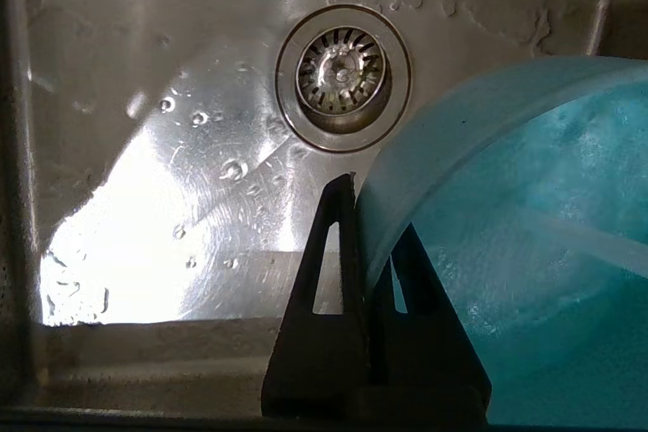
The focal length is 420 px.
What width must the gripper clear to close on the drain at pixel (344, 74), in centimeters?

11.1

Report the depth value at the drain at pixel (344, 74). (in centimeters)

32.7

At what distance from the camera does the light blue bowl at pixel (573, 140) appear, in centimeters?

14.0

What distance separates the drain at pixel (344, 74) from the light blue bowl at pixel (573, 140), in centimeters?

21.4

